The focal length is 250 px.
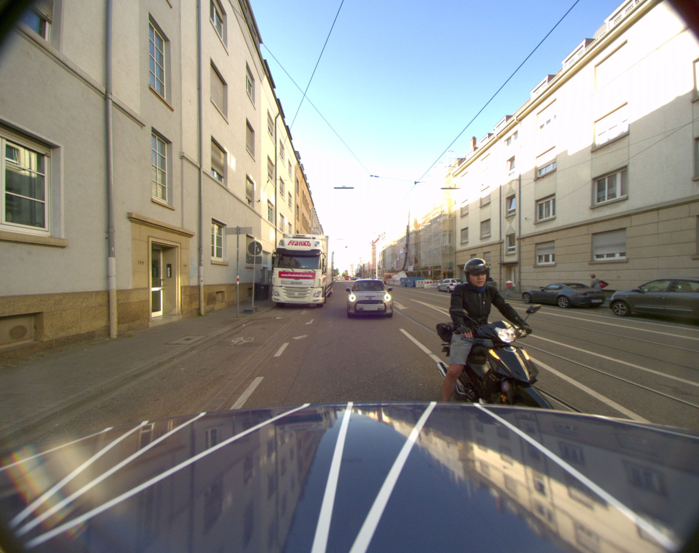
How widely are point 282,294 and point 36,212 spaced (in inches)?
302

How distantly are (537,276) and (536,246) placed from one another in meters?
2.25

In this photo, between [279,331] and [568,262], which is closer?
[279,331]

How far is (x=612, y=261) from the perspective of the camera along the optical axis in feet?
44.1

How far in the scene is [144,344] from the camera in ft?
18.9

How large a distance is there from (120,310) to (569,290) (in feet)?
56.9

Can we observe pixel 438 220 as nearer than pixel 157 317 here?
No

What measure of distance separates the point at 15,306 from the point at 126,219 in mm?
2739

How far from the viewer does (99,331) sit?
5.36 m

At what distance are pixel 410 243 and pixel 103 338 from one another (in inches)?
1709

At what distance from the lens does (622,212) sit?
42.1 ft

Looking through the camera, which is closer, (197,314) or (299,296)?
(197,314)

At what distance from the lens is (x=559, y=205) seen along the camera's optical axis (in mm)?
16455

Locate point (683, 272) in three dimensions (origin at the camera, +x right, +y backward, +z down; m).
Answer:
(14.30, -10.55, -0.27)

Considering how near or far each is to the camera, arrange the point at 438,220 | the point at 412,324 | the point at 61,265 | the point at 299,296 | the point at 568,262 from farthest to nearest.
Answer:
the point at 438,220
the point at 568,262
the point at 299,296
the point at 412,324
the point at 61,265

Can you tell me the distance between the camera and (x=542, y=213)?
62.9 feet

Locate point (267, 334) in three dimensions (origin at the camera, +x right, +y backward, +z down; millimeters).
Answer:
(-2436, -7217, 1608)

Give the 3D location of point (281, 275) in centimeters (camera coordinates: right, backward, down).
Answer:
(-322, -1143, -19)

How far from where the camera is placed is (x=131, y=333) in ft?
20.2

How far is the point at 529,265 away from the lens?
19146mm

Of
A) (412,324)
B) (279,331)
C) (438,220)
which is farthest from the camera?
(438,220)

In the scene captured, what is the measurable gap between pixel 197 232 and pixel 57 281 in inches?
189

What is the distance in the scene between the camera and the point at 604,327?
25.6 feet
